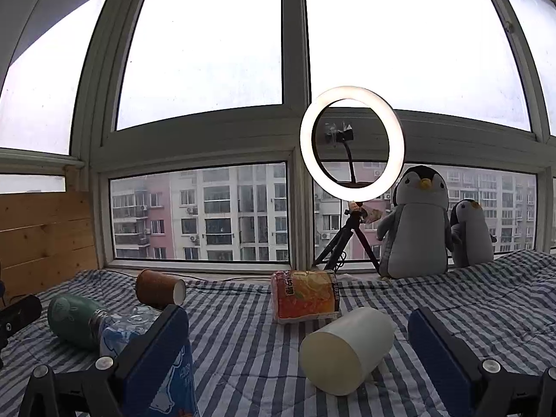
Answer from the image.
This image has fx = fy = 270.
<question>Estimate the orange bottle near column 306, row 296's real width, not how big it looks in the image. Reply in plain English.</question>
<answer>In reality, the orange bottle near column 306, row 296 is 4.0 inches wide.</answer>
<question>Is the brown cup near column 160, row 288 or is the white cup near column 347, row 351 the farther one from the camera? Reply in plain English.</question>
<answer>Of the brown cup near column 160, row 288 and the white cup near column 347, row 351, the more remote from the camera is the brown cup.</answer>
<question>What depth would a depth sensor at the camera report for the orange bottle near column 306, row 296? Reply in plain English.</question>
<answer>In this image, the depth of the orange bottle near column 306, row 296 is roughly 15.0 inches.</answer>
